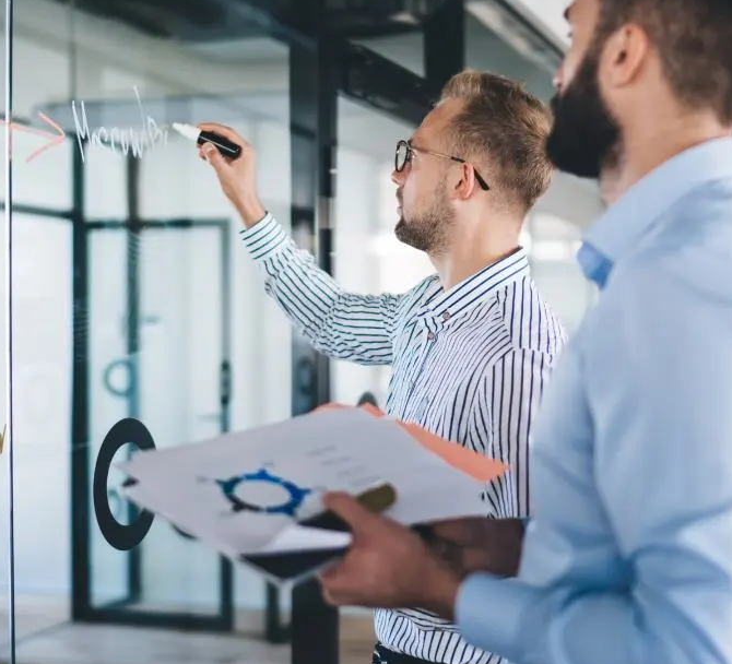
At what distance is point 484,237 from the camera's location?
193 centimetres

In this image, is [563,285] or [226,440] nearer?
[226,440]

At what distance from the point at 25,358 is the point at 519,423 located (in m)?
1.26

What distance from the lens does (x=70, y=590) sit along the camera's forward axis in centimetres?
329

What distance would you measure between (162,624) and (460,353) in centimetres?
275

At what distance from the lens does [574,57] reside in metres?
1.09

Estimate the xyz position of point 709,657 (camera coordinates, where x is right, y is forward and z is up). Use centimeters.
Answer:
(27, 86, -26)

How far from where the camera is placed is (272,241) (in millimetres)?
2234

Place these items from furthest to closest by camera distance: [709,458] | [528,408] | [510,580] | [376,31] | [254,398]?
[254,398], [376,31], [528,408], [510,580], [709,458]

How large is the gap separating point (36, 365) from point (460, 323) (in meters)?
1.13

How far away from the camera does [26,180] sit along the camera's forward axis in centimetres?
240

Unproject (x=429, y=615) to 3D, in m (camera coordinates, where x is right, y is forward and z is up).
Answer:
(0.10, 1.76, -0.46)

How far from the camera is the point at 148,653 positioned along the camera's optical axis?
3976 mm

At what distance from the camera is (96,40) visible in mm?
3084

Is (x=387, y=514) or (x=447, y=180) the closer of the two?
(x=387, y=514)

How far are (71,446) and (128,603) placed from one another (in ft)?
4.38

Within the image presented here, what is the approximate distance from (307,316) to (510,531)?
3.33 feet

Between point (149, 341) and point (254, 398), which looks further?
point (254, 398)

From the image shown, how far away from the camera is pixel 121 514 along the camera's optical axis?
95.2 inches

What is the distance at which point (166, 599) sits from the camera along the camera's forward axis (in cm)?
425

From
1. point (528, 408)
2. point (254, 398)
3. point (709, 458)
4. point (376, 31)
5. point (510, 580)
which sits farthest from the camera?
point (254, 398)

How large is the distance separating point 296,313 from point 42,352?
644mm

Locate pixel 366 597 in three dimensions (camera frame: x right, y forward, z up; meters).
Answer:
(0.00, 1.02, -0.25)
